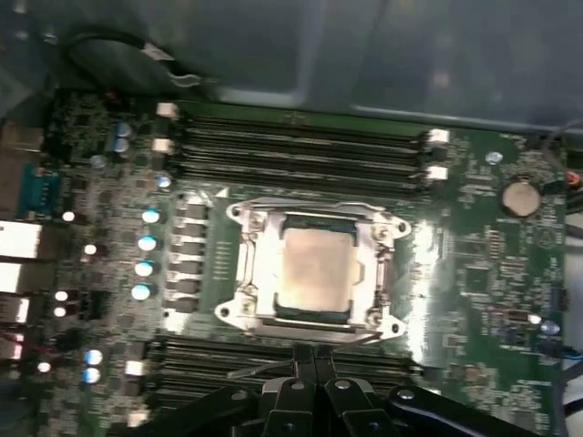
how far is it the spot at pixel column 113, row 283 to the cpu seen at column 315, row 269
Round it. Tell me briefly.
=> Around 11 cm.
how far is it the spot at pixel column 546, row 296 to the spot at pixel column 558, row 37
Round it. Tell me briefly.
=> Around 14 cm.
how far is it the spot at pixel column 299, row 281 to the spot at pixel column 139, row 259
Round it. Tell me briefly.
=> Around 9 cm.
